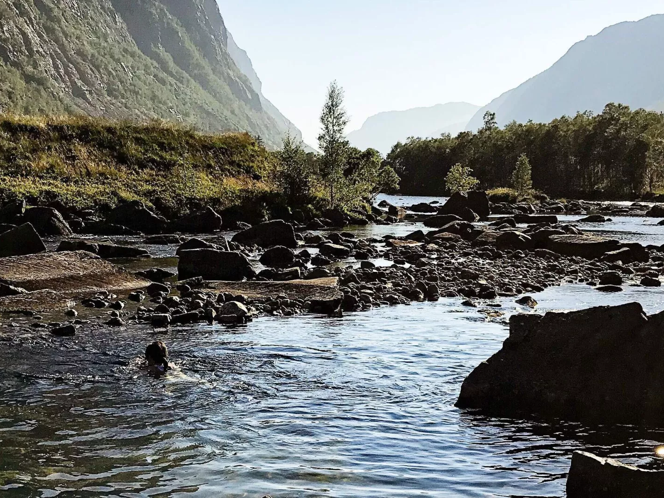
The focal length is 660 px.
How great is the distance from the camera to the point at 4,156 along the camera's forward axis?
46.5 meters

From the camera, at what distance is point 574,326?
29.6 feet

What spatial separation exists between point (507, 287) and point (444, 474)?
48.7 ft

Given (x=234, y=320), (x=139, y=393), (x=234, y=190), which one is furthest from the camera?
(x=234, y=190)

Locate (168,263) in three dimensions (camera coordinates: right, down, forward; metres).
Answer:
(-6.51, 0.58, 26.11)

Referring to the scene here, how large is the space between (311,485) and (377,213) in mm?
60577

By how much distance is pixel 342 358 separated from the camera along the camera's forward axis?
11991mm

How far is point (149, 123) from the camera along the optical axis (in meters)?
59.8

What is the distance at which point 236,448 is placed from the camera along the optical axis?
7.48 metres

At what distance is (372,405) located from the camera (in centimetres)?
933

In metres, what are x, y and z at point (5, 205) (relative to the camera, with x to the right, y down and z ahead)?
(-19.62, -2.59, 39.30)

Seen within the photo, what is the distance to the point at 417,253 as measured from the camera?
2994 cm

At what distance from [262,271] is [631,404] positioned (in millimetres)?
16045

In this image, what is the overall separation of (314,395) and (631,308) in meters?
4.53

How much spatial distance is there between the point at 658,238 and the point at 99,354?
125ft

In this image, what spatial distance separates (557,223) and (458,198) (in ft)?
51.2

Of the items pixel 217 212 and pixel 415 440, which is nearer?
pixel 415 440

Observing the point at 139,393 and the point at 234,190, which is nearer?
the point at 139,393

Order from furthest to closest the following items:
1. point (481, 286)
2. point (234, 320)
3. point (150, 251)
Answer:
point (150, 251), point (481, 286), point (234, 320)

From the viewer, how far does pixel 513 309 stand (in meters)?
17.4

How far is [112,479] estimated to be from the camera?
648 centimetres

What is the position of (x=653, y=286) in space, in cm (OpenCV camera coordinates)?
(1056, 124, 2186)

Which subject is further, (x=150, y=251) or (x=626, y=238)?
(x=626, y=238)
